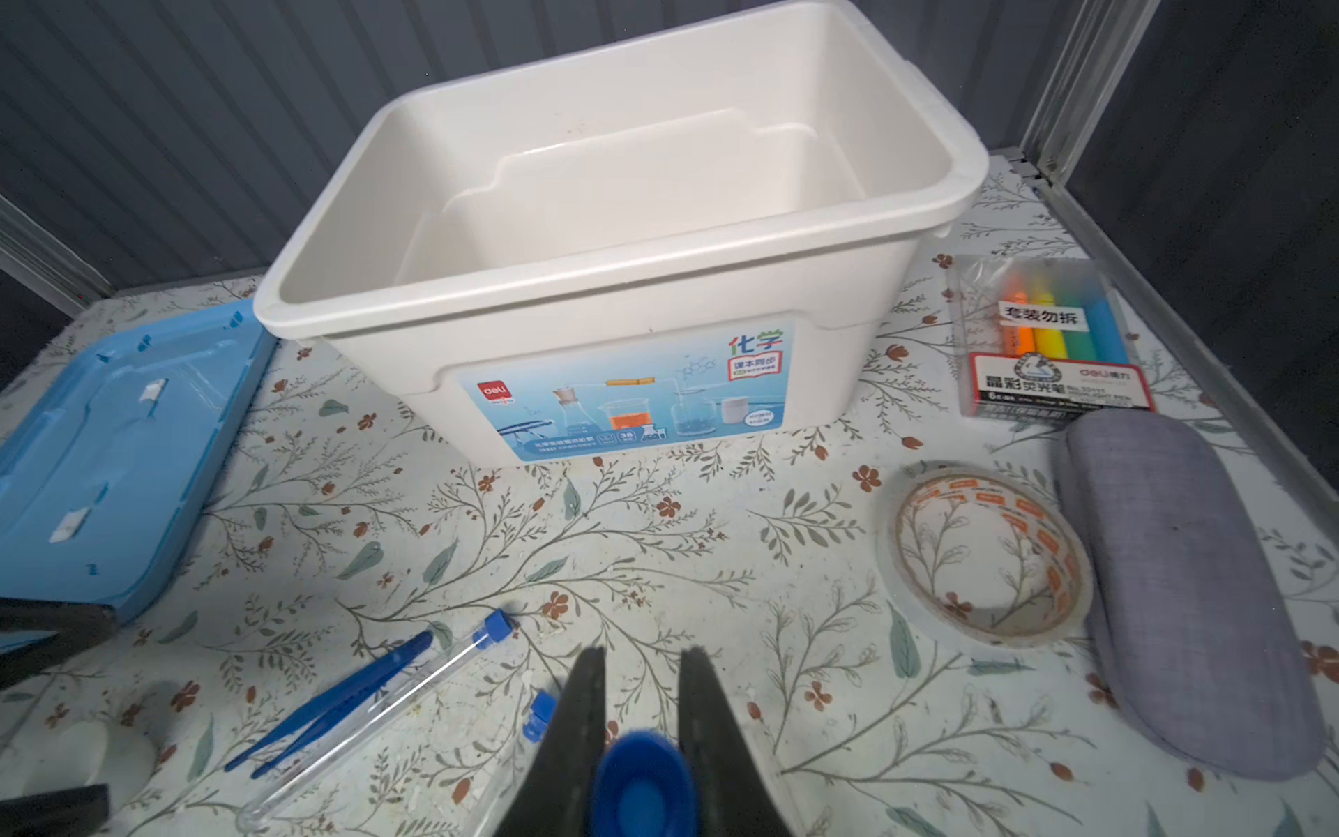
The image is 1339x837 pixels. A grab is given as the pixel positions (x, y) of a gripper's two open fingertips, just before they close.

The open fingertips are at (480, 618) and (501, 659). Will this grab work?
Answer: Yes

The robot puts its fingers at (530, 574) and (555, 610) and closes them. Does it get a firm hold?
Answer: No

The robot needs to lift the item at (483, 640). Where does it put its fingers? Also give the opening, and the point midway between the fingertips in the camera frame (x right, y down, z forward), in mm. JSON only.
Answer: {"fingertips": [[488, 602], [504, 663]], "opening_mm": 37, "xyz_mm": [-89, 126, 282]}

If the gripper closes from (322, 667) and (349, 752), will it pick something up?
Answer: Yes

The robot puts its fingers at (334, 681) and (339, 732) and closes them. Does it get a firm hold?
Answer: Yes

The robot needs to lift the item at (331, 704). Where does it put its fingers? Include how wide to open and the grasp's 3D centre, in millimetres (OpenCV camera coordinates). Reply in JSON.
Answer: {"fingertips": [[337, 674], [349, 729]], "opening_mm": 33, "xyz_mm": [-175, 160, 273]}

